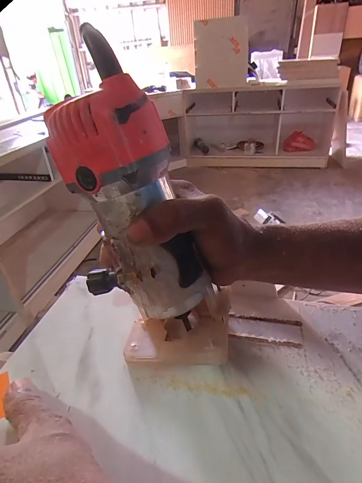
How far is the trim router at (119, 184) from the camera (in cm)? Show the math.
Endpoints: (81, 25), (210, 364)
Physical size ≈ 27.6 cm
Size in pixels = √((210 − 81)² + (364 − 25)²) = 363 px
Focal length ≈ 290 px
Distance = focal length × physical size / size in pixels = 290 × 27.6 / 363 = 22.0 cm
